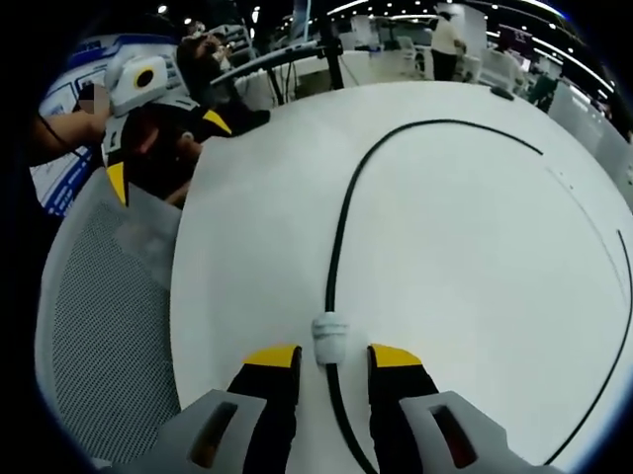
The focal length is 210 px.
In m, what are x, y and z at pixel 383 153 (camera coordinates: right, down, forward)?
(0.071, -0.115, 0.235)

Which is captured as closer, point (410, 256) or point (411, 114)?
point (410, 256)

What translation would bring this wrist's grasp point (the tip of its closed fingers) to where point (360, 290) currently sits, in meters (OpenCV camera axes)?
(0.021, -0.029, 0.023)

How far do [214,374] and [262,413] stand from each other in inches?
4.56

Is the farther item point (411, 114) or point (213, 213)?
point (411, 114)

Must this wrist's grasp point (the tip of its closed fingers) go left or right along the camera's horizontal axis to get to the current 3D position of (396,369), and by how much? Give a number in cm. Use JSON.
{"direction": "right", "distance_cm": 2.6}

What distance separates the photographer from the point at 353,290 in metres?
0.150

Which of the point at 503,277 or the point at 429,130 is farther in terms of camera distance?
the point at 429,130

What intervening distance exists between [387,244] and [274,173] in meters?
0.171

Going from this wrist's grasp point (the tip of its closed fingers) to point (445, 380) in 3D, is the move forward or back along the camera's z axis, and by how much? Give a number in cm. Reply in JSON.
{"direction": "back", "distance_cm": 2.6}

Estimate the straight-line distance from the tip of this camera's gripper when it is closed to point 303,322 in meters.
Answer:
0.028

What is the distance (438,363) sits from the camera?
4.25 inches

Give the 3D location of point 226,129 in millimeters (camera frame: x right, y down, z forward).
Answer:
(-122, -144, 208)

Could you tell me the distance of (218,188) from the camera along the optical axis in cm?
26.5

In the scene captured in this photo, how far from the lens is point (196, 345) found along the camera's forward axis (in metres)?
0.143

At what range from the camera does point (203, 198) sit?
0.849ft

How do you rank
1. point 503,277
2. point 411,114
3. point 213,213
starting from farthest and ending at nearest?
point 411,114, point 213,213, point 503,277

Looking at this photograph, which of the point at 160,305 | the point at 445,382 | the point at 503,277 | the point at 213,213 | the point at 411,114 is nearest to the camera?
the point at 445,382

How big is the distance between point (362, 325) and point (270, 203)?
156 millimetres

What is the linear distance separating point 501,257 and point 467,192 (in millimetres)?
81

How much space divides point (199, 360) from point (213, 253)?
0.110 metres

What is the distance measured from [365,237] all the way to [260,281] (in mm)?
95

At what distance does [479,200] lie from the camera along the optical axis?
17.2 centimetres

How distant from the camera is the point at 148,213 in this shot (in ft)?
0.694

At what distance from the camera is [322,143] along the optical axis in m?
0.272

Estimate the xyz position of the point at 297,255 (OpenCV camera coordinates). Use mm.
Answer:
(-24, 8, 176)

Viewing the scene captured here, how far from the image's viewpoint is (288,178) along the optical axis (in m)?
0.238
